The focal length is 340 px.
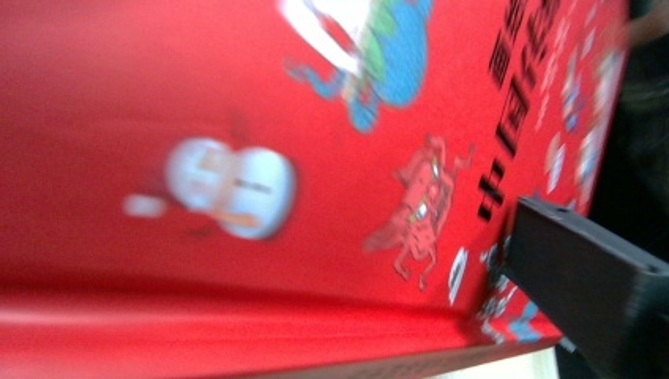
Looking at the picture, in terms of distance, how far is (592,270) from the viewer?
69 millimetres

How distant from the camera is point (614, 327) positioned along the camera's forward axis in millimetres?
64

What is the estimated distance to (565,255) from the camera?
0.249 ft

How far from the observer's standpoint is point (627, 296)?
0.06 metres

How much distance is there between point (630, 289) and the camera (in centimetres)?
6.2

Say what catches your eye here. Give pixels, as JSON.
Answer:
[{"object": "blurred red cover", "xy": [237, 119]}]

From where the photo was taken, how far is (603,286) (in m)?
0.07
